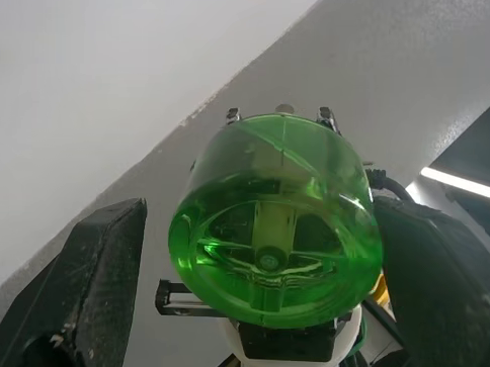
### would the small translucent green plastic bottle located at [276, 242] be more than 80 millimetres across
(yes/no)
No.

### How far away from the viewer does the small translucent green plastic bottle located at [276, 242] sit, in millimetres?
88 millimetres.

